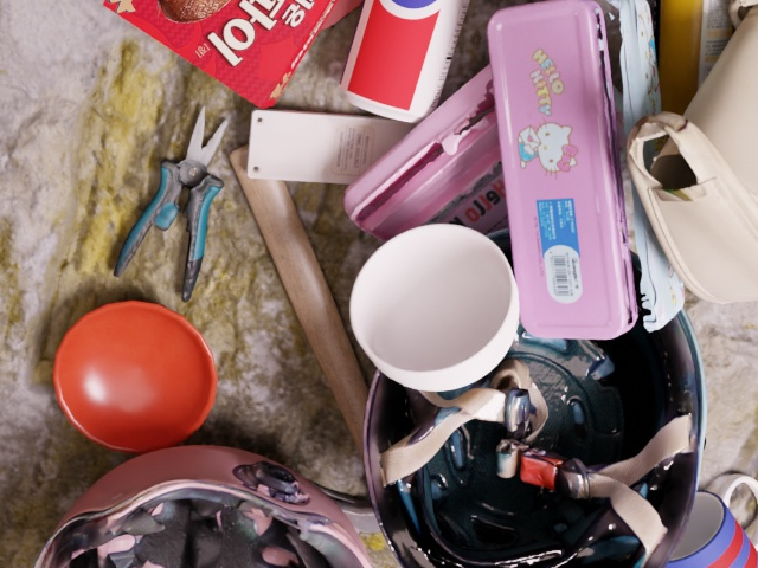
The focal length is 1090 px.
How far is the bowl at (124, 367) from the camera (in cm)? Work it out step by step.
Edges: (51, 376), (217, 376)
True size ≈ 12.6 cm
Size in the image = 217 - 51 = 166 px
Distance = focal length * true size / size in the image = 1090 * 12.6 / 166 = 82.7 cm
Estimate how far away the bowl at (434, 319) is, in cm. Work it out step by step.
Edges: (349, 308), (519, 308)
True size ≈ 10.8 cm
Size in the image = 519 - 349 = 170 px
Distance = focal length * true size / size in the image = 1090 * 10.8 / 170 = 69.2 cm
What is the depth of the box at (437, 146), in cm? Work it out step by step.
Edges: (485, 67), (485, 232)
True size ≈ 11.9 cm
Size in the image = 232 - 67 = 165 px
Distance = focal length * true size / size in the image = 1090 * 11.9 / 165 = 78.6 cm
